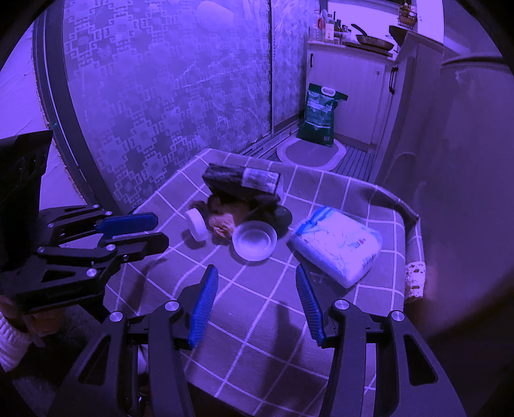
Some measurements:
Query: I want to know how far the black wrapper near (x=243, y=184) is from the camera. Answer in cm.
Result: 17.3 cm
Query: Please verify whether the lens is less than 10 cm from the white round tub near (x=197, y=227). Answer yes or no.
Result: no
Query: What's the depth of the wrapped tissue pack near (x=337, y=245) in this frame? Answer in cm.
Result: 15.1 cm
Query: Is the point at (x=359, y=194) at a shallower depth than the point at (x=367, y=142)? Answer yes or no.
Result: yes
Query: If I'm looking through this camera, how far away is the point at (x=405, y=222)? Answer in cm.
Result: 18.0 cm
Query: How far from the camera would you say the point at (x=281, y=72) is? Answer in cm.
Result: 94.2 cm
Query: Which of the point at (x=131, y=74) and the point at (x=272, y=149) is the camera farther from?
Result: the point at (x=272, y=149)
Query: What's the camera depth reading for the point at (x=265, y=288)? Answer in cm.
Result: 14.7 cm
